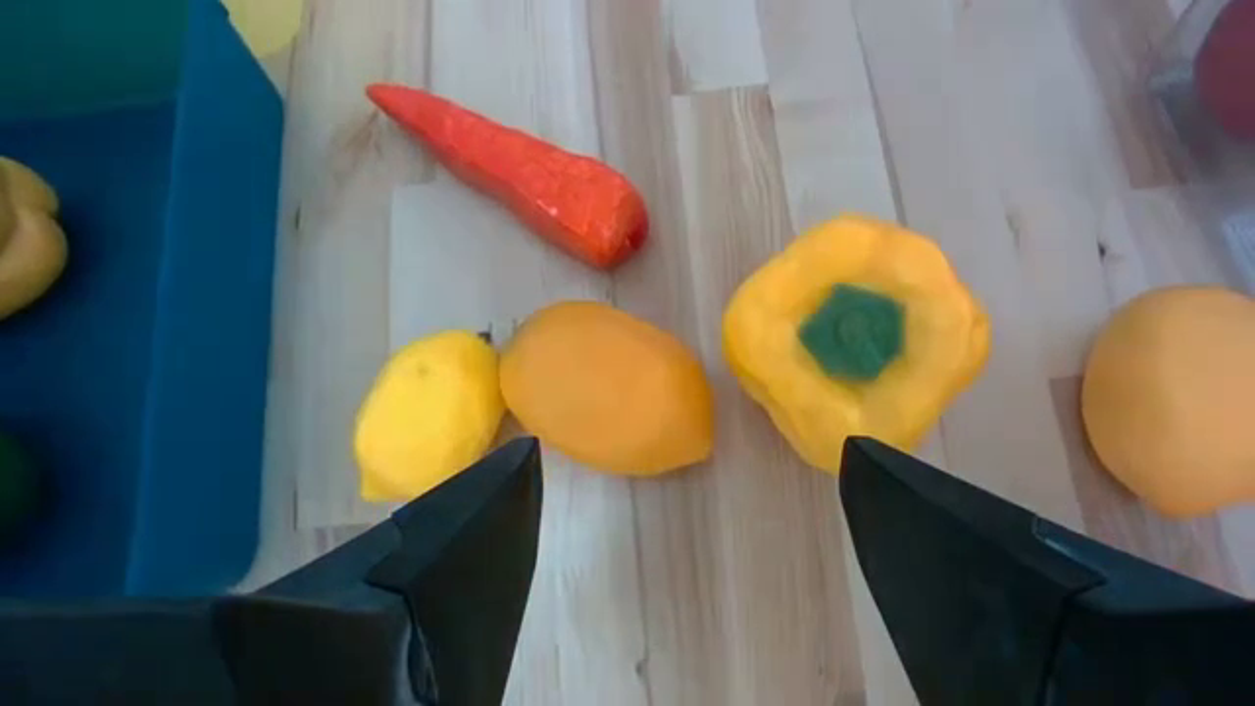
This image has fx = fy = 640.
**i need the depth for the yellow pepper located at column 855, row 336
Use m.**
Its depth is about 0.180 m.

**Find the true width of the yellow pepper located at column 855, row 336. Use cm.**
Probably around 6.9 cm.

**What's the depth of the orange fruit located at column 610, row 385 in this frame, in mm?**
It's about 205 mm away.

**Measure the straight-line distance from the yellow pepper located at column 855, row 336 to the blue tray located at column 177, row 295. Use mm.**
About 222 mm.

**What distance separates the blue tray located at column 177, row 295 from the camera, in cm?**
The camera is 21.4 cm from the blue tray located at column 177, row 295.

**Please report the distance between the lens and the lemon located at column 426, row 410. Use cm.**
Somewhere near 21.7 cm.

